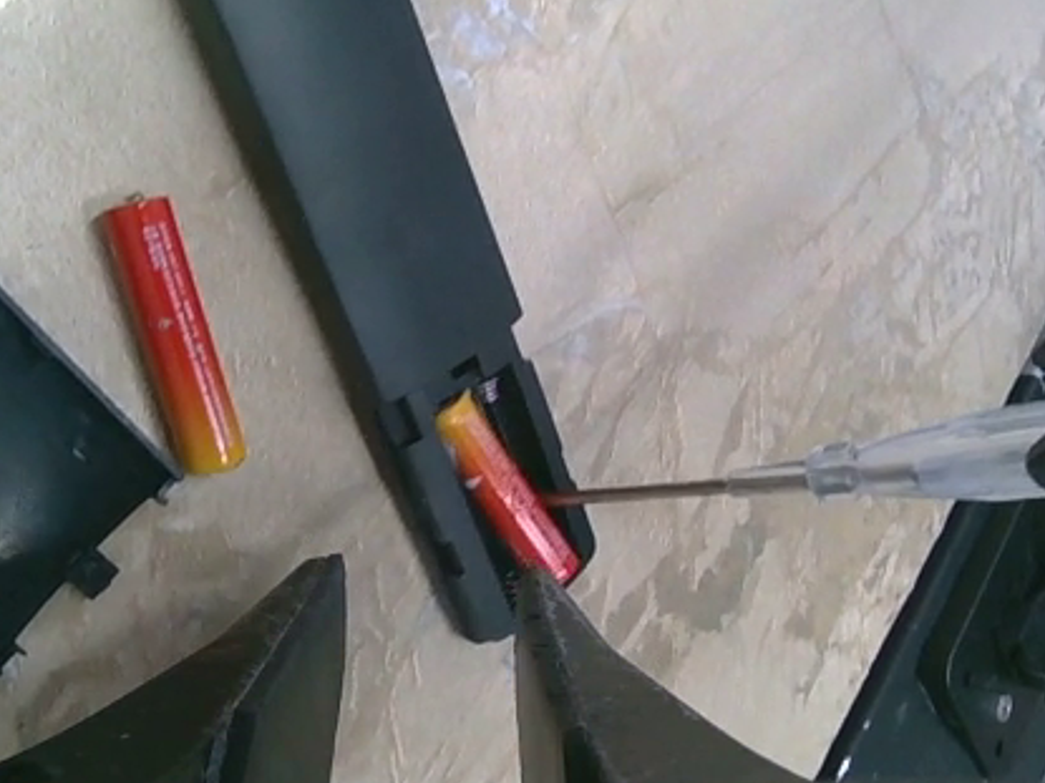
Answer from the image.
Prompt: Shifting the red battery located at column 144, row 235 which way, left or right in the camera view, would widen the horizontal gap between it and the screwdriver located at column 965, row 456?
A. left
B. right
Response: A

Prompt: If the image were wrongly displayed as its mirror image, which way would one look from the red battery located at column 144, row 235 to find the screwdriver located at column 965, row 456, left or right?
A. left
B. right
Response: A

